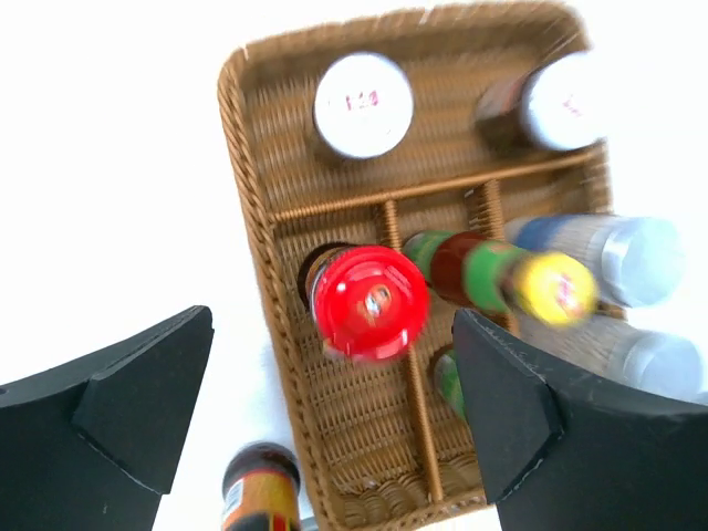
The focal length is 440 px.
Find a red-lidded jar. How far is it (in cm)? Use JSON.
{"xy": [365, 295], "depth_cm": 24.1}
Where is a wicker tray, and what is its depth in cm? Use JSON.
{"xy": [387, 454], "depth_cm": 40.3}
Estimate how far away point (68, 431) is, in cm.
7.6
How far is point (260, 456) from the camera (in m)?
0.363
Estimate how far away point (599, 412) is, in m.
0.063
